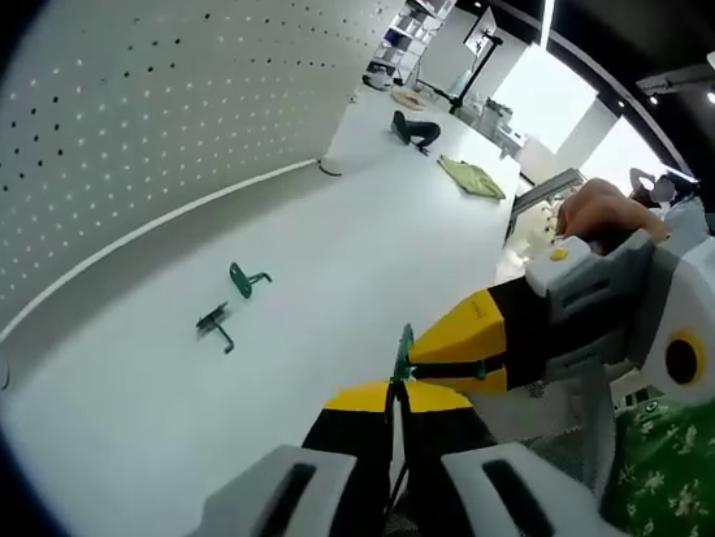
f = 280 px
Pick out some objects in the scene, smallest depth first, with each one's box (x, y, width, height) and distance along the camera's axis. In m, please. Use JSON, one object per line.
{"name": "black handheld tool", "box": [391, 111, 50, 44], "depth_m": 0.781}
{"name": "yellow-green cloth", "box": [438, 155, 68, 45], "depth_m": 0.855}

